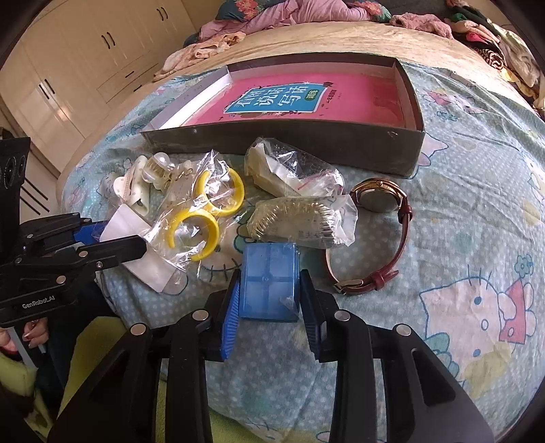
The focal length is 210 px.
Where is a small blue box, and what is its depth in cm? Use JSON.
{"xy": [269, 279], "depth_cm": 10.5}
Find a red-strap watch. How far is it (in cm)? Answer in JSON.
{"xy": [373, 194], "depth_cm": 12.2}
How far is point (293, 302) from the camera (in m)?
0.099
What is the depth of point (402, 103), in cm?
16.7
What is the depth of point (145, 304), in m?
0.136
